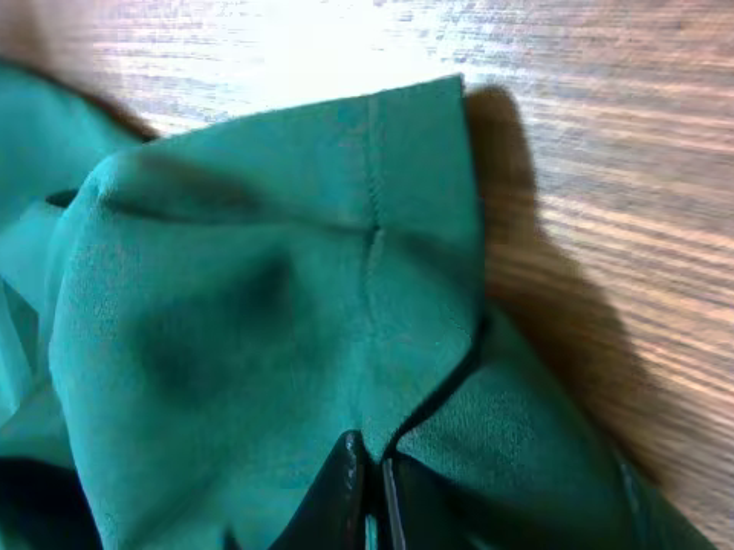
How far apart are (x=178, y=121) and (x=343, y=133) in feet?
0.28

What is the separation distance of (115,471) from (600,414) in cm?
11.9

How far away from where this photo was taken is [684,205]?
89mm

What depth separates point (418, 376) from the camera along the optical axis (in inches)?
4.00

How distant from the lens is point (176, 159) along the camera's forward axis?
0.431ft

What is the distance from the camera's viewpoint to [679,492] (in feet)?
0.31

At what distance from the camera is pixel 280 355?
0.12m

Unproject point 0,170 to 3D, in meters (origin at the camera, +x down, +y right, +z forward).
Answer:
(-0.046, -0.159, 0.219)

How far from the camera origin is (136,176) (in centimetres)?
12.8

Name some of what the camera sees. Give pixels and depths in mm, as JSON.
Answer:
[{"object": "green cloth", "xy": [250, 291], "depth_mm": 123}]

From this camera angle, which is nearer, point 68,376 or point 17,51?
point 68,376

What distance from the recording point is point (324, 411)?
119 millimetres

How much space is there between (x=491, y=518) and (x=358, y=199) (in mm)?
73

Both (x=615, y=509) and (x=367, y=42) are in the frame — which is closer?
(x=615, y=509)

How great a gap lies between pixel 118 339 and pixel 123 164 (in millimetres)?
45

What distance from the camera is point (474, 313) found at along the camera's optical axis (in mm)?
104

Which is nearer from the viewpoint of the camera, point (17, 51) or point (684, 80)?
point (684, 80)

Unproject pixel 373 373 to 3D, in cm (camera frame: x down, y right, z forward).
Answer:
(2.1, 0.2, 10.7)
